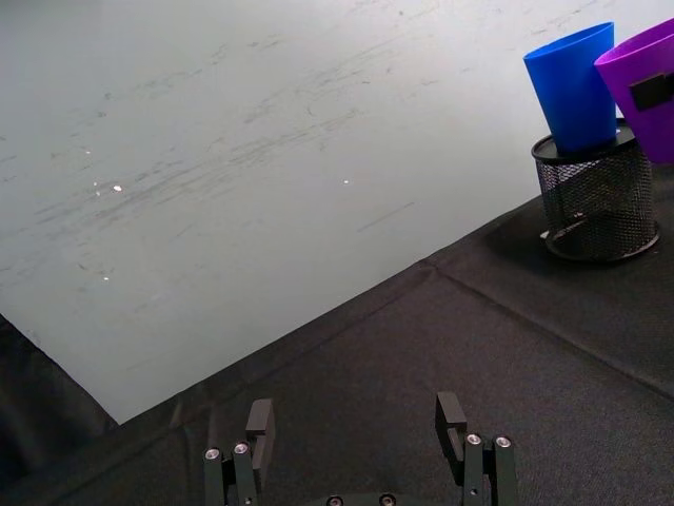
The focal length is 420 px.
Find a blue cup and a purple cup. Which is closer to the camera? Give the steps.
Blue cup: pixel (574, 97), depth: about 31.0 cm
Purple cup: pixel (637, 69), depth: about 25.8 cm
Compare the depths: 25.8 < 31.0
Closer: purple cup
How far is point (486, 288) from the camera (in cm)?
38.2
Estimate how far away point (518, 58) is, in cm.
72.7
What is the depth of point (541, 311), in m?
0.33
